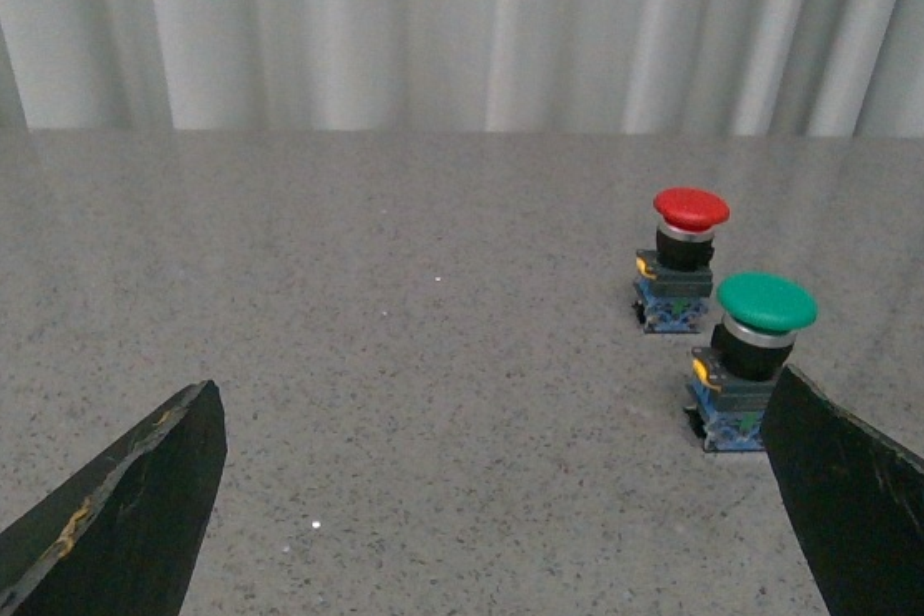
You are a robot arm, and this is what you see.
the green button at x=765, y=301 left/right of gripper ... Right.
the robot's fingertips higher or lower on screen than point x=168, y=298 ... Lower.
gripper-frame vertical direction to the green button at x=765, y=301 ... Down.
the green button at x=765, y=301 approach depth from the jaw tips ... 6 inches.
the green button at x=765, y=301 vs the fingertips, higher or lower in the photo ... Higher.
